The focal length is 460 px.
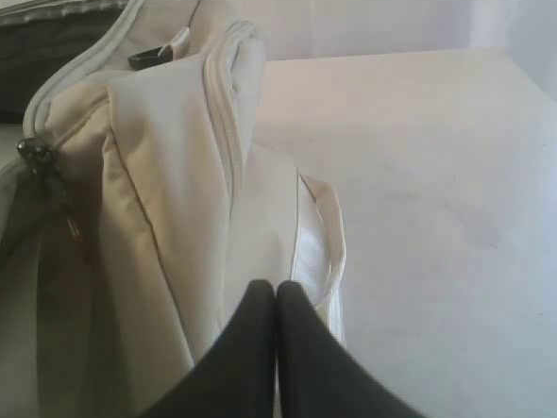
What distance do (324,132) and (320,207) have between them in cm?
18.1

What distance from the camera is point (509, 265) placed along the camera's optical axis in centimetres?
33.9

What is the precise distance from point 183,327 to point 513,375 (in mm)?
199

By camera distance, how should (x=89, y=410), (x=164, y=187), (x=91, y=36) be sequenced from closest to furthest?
(x=164, y=187) < (x=89, y=410) < (x=91, y=36)

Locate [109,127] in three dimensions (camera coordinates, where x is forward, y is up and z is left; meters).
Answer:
(0.174, 0.031, 0.064)

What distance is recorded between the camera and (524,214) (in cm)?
38.3

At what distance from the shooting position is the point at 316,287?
29.4 centimetres

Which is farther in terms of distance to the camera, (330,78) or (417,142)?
(330,78)

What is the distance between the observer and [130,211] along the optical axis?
17.6 cm

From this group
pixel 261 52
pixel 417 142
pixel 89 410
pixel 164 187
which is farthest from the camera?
pixel 417 142

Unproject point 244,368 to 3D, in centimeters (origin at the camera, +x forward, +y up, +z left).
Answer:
(7.8, -2.6, 0.6)

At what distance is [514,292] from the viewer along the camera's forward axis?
0.320m

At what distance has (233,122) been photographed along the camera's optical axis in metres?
0.190

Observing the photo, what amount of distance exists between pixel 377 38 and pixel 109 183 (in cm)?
64.6

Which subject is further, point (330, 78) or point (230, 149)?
point (330, 78)

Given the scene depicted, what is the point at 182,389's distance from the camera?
0.235 ft

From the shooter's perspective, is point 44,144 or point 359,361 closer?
point 44,144

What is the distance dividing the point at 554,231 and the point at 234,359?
0.358 m

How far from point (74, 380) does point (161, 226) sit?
90 millimetres

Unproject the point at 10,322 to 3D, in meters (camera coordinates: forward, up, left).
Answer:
(0.191, -0.046, 0.109)

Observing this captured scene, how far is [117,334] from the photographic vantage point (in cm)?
20.4

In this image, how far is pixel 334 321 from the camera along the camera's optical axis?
0.298m
